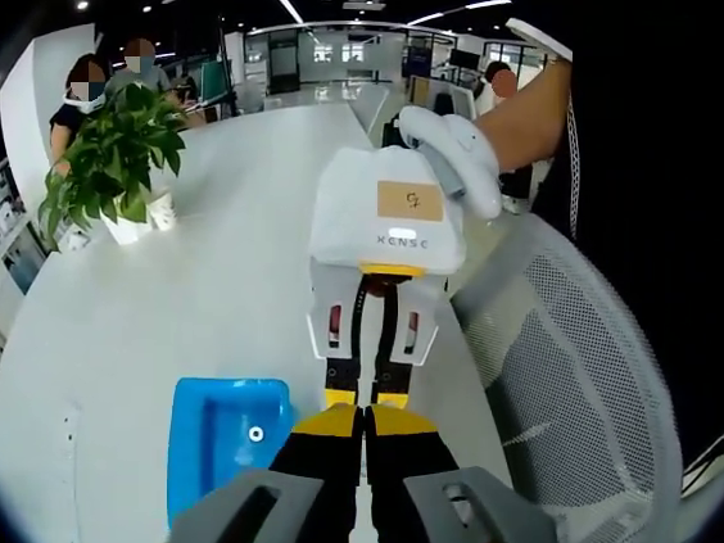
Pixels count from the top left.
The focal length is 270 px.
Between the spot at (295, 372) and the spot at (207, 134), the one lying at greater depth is the spot at (207, 134).
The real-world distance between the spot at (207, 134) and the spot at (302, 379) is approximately 1.346 metres.
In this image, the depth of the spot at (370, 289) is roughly 0.190 metres.
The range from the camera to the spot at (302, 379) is 0.277 metres.
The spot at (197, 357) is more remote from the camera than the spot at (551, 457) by 0.101 metres.
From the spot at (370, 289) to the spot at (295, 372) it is 0.158 metres.
